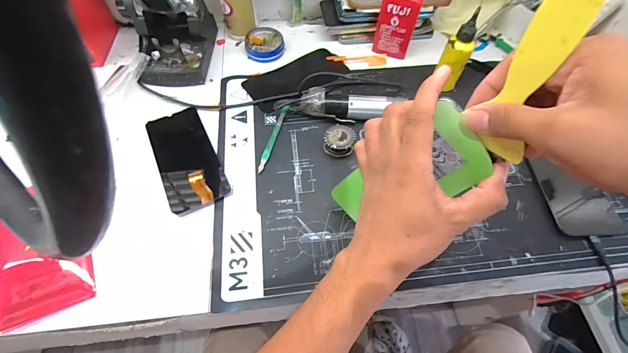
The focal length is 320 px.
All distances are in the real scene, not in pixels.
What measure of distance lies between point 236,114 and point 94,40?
26.1cm

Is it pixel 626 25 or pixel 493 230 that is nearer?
pixel 493 230

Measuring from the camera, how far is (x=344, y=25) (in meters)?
0.514

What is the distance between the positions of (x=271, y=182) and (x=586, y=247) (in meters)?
0.370

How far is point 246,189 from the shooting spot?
1.281 feet

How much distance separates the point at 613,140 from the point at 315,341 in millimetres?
233

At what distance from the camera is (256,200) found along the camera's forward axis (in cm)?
38.3

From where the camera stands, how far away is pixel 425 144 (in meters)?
0.245

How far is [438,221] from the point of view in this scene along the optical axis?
0.792 ft

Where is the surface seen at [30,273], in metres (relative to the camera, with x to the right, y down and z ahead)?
(-0.292, 0.100, 0.328)

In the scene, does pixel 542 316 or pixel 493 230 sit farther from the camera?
pixel 542 316

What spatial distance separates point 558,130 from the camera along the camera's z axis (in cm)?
17.3

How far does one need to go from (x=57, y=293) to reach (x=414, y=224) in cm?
35.1

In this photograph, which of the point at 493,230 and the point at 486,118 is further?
the point at 493,230

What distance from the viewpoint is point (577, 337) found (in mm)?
908

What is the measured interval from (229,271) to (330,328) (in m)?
0.134

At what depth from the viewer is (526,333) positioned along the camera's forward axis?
1011mm

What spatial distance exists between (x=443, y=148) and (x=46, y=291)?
1.324ft

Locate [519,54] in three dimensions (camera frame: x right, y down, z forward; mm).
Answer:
(132, -79, 204)

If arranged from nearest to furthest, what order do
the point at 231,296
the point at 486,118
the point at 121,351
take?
the point at 486,118, the point at 231,296, the point at 121,351

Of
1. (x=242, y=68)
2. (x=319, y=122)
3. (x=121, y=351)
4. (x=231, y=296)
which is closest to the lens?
(x=231, y=296)

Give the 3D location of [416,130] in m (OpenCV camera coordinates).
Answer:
(0.079, -0.035, 0.244)

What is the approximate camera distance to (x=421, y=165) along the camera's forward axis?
242mm
